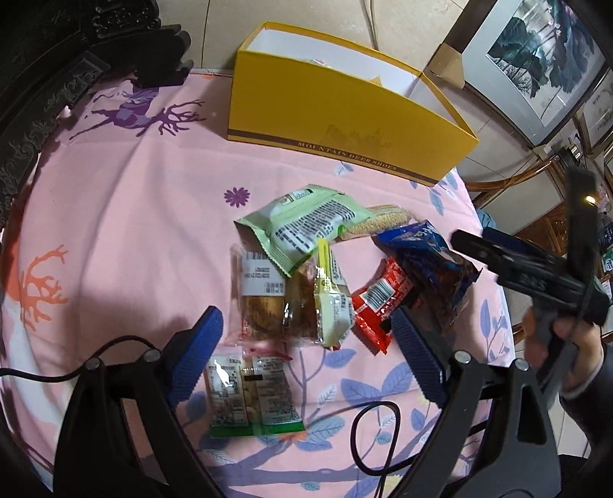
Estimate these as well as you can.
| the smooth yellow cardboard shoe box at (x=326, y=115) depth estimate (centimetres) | 23.3 |
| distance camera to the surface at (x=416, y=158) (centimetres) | 28.7 |
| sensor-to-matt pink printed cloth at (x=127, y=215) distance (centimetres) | 18.0 |
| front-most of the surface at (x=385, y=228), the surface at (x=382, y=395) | surface at (x=382, y=395) |
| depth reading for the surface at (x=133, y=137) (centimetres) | 22.3 |
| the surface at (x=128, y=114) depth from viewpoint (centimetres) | 23.5 |
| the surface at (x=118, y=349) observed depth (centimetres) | 13.2 |
